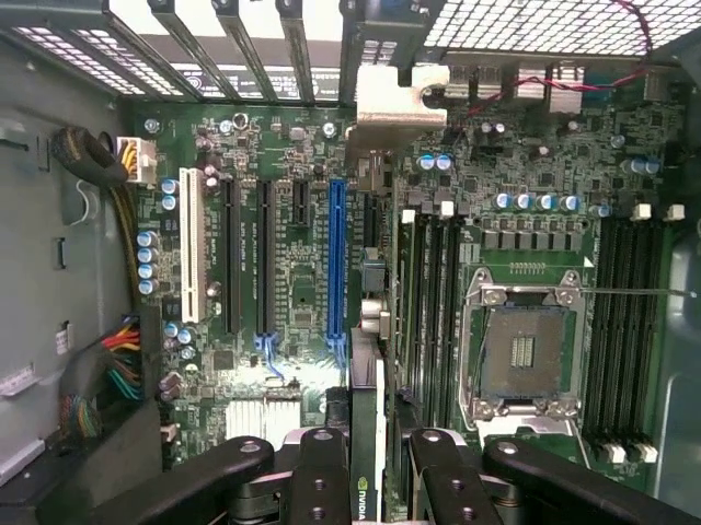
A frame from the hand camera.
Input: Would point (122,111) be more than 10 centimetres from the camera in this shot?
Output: Yes
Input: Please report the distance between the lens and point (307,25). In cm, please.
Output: Roughly 14.6 centimetres.
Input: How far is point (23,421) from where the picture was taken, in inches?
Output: 6.6 inches.
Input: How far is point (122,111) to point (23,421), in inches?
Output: Around 6.4 inches, point to point.
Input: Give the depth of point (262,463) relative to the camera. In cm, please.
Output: 9.4 centimetres, roughly.
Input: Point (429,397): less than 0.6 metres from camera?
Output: Yes
